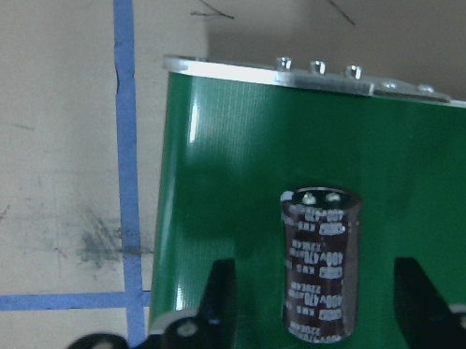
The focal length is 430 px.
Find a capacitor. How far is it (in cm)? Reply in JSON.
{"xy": [321, 225], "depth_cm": 16.2}
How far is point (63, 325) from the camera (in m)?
0.259
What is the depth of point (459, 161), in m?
0.188
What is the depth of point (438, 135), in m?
0.184
